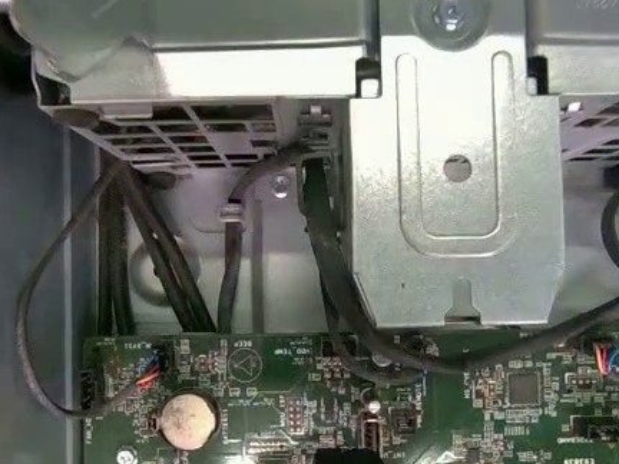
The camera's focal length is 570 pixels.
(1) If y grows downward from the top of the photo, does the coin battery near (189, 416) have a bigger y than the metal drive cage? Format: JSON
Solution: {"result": "yes"}
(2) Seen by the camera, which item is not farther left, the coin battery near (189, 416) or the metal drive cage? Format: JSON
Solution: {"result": "the metal drive cage"}
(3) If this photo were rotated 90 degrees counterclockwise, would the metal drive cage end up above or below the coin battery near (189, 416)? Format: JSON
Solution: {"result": "above"}
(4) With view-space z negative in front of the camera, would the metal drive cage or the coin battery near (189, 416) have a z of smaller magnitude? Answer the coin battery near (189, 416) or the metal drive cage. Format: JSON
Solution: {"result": "the metal drive cage"}
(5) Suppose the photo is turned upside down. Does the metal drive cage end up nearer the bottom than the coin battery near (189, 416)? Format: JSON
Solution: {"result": "yes"}
